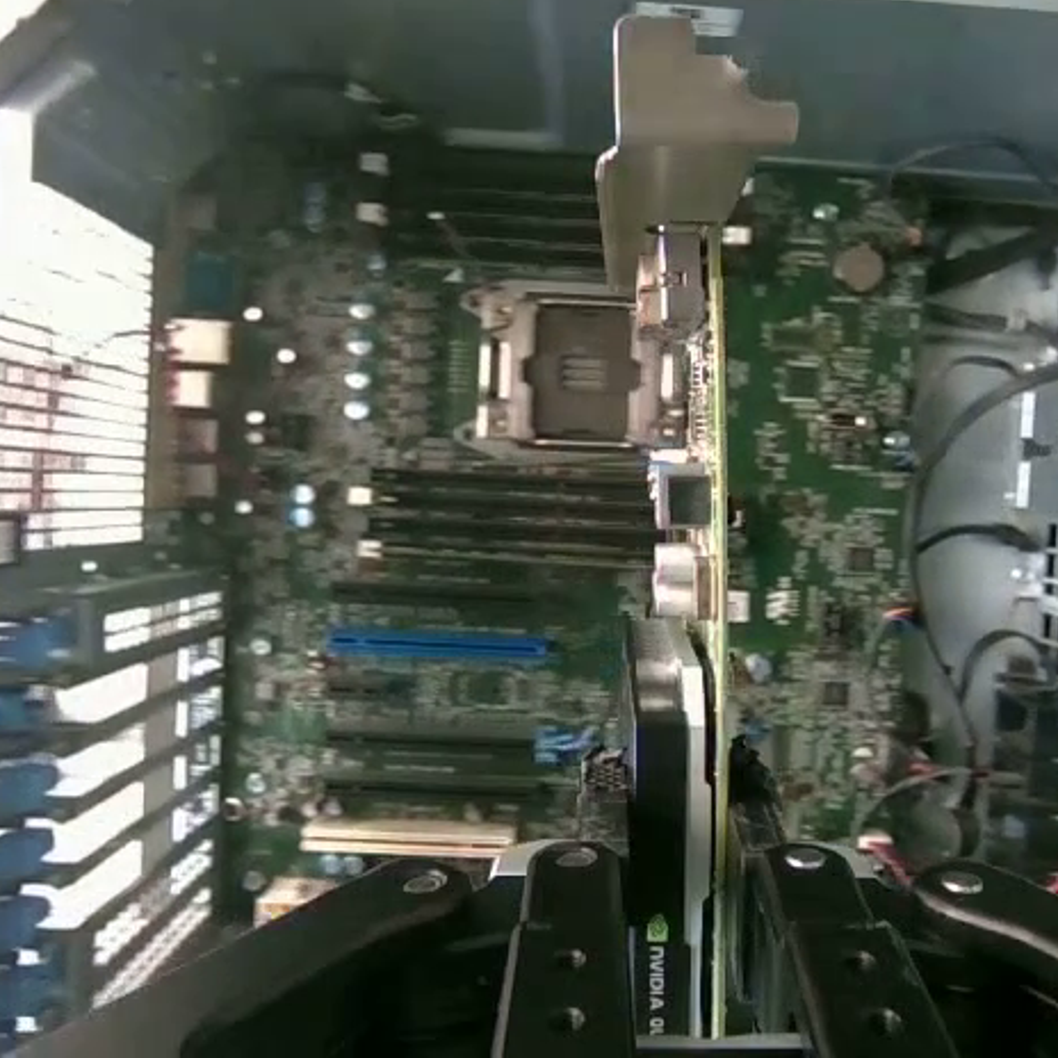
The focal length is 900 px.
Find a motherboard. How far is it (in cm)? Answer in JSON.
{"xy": [432, 511], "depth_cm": 37.3}
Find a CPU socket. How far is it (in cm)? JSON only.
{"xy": [568, 375], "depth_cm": 37.6}
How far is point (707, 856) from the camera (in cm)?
13.3
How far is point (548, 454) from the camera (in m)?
0.38
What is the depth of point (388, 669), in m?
0.38
